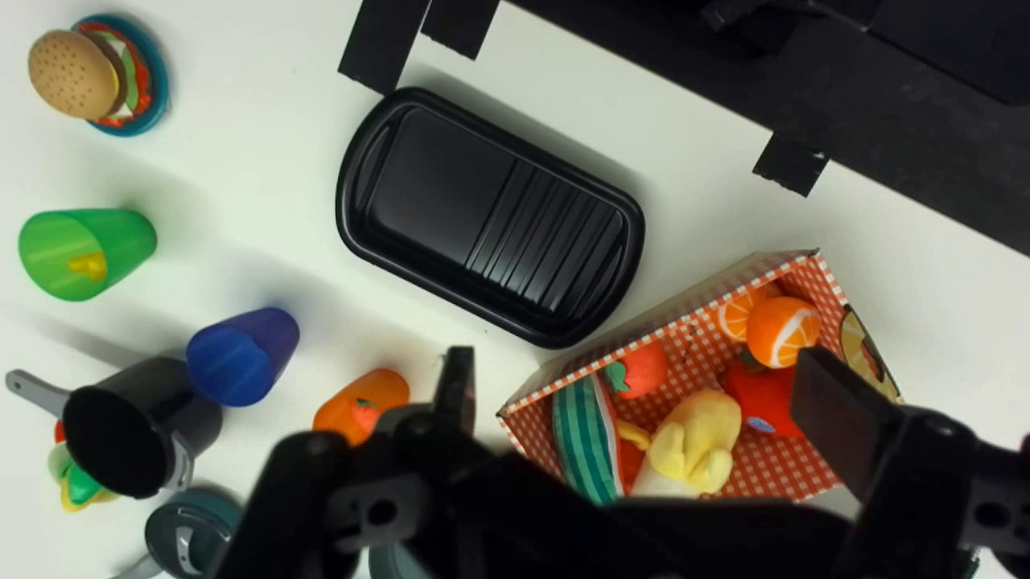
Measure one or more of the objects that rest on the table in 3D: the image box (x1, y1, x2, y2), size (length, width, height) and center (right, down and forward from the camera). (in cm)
blue plastic cup: [186, 308, 299, 407], [8.0, 7.5, 7.9], [-24.2, 5.4, 54.8] cm
black plastic tray: [336, 88, 645, 348], [25.4, 15.3, 3.1], [-2.4, -5.7, 50.7] cm
green plastic cup: [19, 209, 157, 301], [8.1, 7.6, 7.6], [-37.8, -3.8, 53.6] cm

